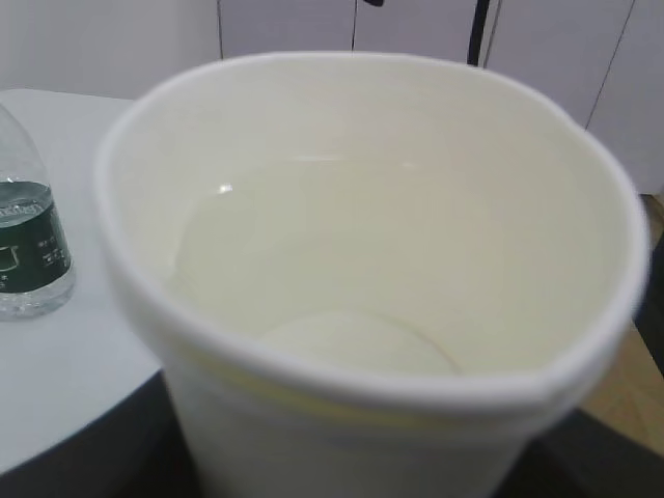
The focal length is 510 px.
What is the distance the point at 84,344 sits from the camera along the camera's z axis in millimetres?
333

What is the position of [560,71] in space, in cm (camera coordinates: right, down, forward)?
(60.7, -42.8, 136.8)

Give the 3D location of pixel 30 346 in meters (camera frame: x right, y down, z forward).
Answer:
(-0.194, 0.073, 0.331)

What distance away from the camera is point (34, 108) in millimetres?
610

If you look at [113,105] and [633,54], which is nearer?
[113,105]

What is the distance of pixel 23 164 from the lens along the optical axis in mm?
291

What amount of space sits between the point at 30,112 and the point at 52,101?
3.6cm

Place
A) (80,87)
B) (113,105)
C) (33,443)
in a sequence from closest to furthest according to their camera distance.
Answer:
(33,443) → (113,105) → (80,87)

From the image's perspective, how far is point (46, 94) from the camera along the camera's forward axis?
64.5 centimetres

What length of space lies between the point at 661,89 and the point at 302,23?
1.007 meters

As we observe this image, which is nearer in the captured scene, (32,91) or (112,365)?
(112,365)

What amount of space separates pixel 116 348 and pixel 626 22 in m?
1.444

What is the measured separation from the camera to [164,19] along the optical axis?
1097 mm

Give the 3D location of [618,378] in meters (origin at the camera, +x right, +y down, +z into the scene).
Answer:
(0.665, 0.339, 1.196)

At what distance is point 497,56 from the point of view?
52.85 inches

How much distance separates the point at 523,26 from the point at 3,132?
1304mm

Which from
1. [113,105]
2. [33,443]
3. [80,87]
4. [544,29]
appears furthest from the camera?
[544,29]

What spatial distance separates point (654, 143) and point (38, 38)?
1.571 metres

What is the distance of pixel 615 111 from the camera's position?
144.2 cm

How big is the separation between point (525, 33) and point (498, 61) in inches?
3.51

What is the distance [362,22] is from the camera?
142.0 cm

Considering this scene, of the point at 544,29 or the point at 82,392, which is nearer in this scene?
the point at 82,392

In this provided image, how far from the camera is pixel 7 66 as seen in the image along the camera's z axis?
72.9cm
